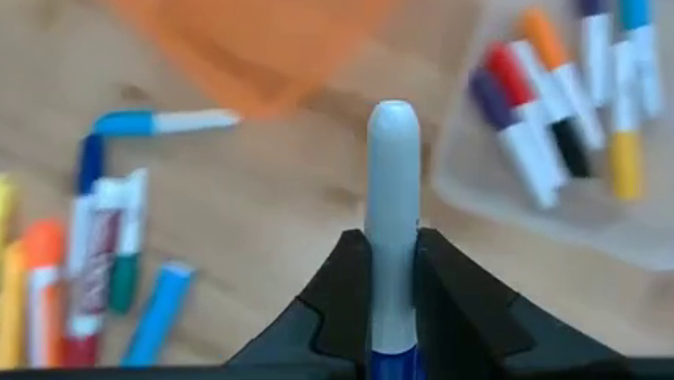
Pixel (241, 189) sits 31.3 cm from the camera.
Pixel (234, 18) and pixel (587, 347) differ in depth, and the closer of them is pixel (587, 347).
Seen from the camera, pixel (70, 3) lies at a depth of 32.2 cm.
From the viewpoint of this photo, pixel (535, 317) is 7.0 cm away.
